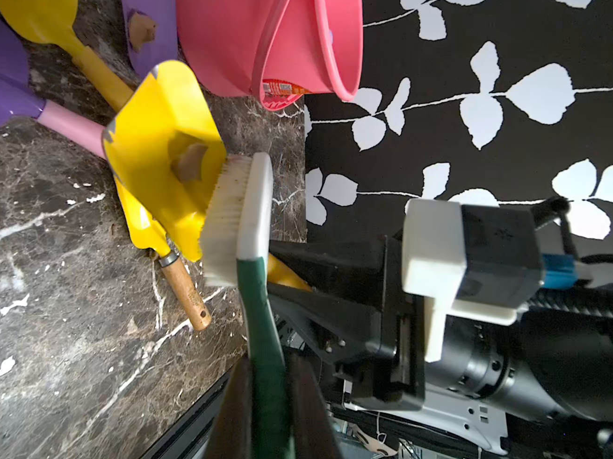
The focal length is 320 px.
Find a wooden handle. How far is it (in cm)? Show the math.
Pixel: (176, 275)
Edge pixels: (171, 264), (205, 327)
Span in the image = √((205 - 171)² + (327 - 264)²) = 72 px
Real span ≈ 7.7 cm
Distance from the camera = focal length · real span / span in the image = 320 · 7.7 / 72 = 34.2 cm
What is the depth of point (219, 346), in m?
0.440
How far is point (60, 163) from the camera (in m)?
0.247
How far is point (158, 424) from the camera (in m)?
0.338
